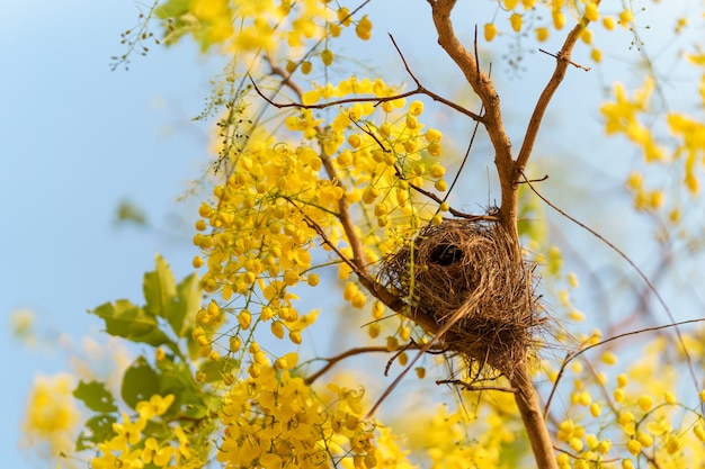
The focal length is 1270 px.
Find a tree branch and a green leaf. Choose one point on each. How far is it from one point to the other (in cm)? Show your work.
Tree branch: pixel (547, 95), depth ≈ 100.6 cm
Green leaf: pixel (131, 323), depth ≈ 124.0 cm
Offset across the image ≈ 41.9 cm
Depth offset = 124.0 - 100.6 = 23.4 cm
Distance = √(offset across the image² + depth offset²) = √(41.9² + 23.4²) = 48.0 cm
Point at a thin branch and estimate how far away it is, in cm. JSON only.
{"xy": [637, 272], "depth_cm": 114.0}
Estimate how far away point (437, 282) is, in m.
1.045
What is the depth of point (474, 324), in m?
1.039
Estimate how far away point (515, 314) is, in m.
1.048
